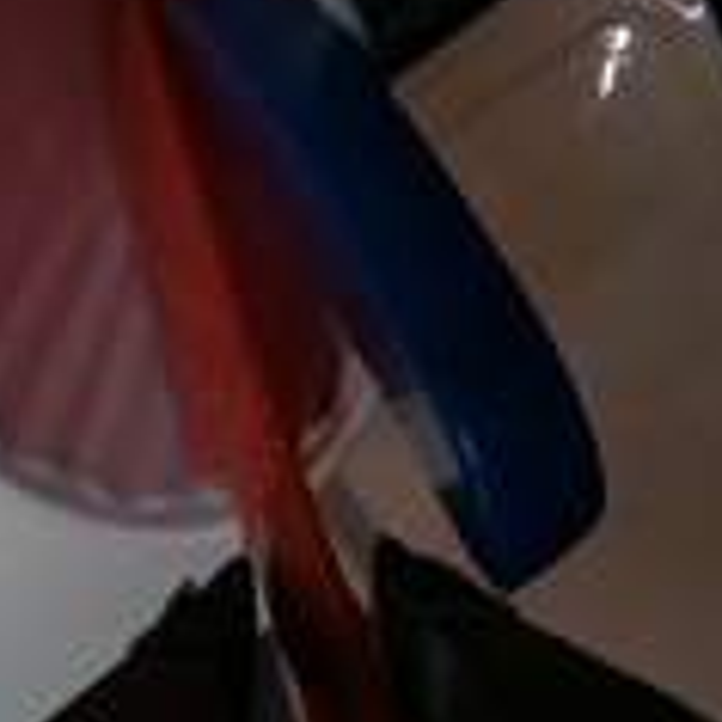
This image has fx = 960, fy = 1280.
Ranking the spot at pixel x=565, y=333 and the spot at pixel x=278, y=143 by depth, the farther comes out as the spot at pixel x=565, y=333.
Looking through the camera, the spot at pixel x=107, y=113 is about 0.22 m away.
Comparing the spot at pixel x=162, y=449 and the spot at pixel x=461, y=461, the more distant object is the spot at pixel x=162, y=449.
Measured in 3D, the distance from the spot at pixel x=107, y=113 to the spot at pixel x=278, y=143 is 0.10 m.
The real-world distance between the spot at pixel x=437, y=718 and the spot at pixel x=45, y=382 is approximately 0.11 m.
